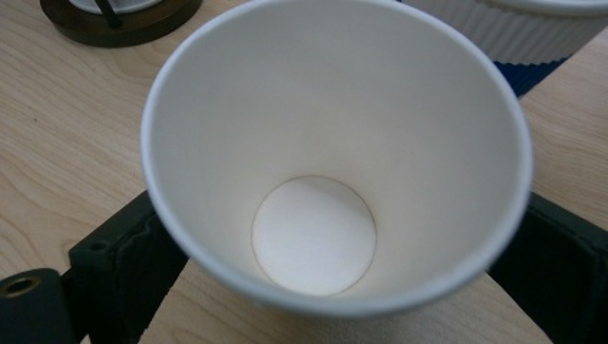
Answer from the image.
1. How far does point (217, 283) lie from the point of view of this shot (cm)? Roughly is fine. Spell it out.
Thirteen centimetres
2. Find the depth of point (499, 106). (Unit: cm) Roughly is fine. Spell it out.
Six centimetres
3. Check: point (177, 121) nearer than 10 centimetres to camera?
Yep
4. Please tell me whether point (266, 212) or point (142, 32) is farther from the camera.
Point (142, 32)
